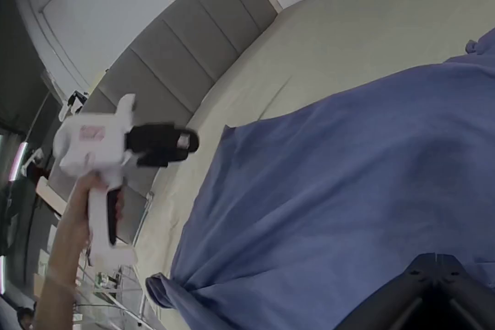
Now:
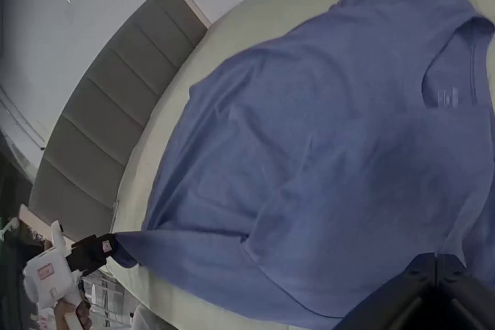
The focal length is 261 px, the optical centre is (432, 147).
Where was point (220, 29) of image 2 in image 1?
[294, 20]
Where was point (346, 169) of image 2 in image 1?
out of view
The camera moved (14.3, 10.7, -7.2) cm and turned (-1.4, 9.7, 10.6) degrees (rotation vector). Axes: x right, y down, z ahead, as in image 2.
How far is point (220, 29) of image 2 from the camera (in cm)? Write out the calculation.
In image 1: (294, 20)
Lens distortion: too large to triangulate
Estimated depth ≈ 70.9 cm
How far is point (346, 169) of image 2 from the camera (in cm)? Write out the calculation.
In image 1: out of view, so can't triangulate
Estimated depth ≈ 22.6 cm
